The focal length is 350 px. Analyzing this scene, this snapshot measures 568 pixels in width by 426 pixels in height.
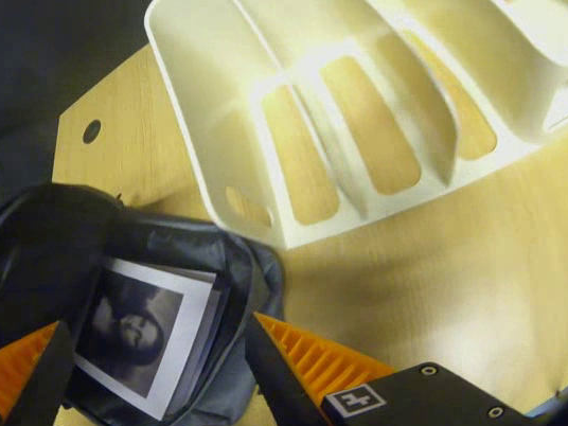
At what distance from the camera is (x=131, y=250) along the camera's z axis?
0.341 meters

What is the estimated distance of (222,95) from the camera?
0.323 metres

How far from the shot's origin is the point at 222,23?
28.0 centimetres

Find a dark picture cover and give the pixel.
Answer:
(145, 333)

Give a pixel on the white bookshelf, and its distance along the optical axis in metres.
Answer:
[374,63], 0.334 metres

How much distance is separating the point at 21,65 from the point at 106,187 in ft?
1.087

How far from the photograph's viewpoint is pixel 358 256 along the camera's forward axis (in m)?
0.296

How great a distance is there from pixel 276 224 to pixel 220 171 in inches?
3.67

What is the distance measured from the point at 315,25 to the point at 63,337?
15.00 inches

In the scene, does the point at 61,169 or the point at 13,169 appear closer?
the point at 61,169

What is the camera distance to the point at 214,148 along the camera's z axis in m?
0.252

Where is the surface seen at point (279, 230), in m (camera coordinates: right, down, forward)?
(-0.004, 0.018, 0.320)

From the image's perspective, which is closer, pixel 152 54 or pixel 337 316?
pixel 337 316

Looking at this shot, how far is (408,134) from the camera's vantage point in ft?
0.998

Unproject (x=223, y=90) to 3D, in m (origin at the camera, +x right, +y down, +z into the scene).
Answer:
(-0.057, -0.145, 0.331)

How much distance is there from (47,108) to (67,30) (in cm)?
25.6

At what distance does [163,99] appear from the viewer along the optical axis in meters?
0.474

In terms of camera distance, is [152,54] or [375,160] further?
[152,54]

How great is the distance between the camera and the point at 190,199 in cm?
39.9
